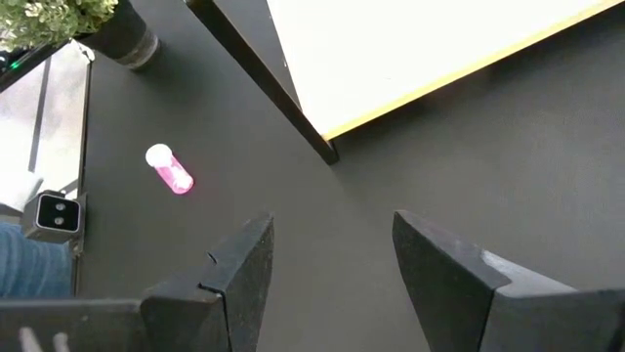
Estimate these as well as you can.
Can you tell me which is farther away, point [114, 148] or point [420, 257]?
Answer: Point [114, 148] is further away.
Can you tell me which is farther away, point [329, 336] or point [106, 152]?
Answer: Point [106, 152] is further away.
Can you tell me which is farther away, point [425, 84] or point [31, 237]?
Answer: Point [31, 237] is further away.
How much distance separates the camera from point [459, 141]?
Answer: Point [459, 141] sits about 9.4 inches away.
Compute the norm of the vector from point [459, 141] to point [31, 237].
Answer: approx 17.3 inches
